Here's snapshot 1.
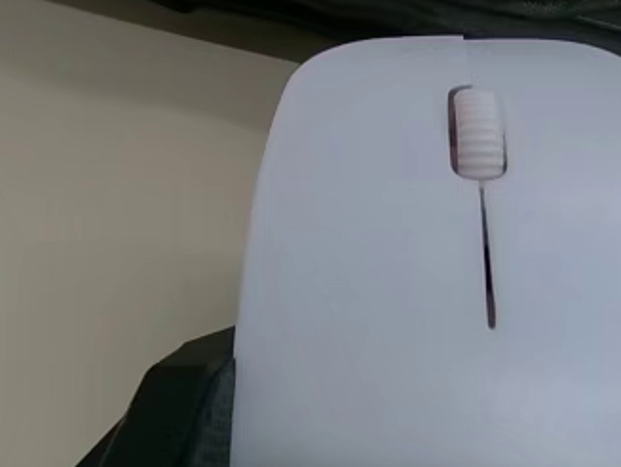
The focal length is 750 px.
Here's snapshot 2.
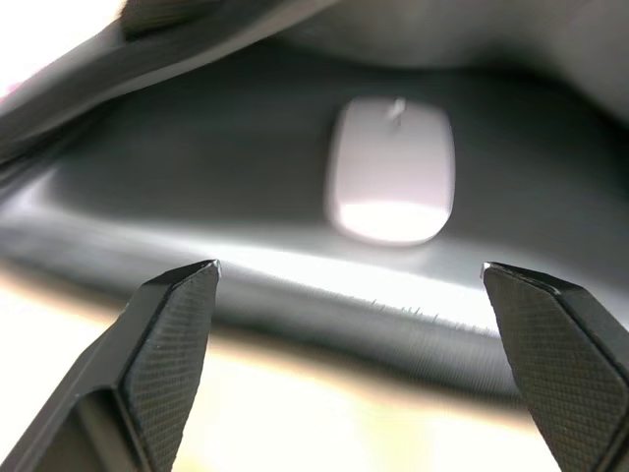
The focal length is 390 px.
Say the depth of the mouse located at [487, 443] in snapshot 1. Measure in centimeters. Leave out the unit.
7.5
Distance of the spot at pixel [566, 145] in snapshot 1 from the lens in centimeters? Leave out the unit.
9.5
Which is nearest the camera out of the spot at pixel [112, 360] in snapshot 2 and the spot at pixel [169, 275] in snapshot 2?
spot at pixel [112, 360] in snapshot 2
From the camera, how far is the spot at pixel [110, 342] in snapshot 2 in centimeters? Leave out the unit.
5.6
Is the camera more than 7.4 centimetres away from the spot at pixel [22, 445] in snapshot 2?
no
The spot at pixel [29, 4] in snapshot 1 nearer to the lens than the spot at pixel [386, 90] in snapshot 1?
no
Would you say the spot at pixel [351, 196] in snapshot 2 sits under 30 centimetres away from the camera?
yes
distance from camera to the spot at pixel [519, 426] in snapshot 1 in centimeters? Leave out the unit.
7.5
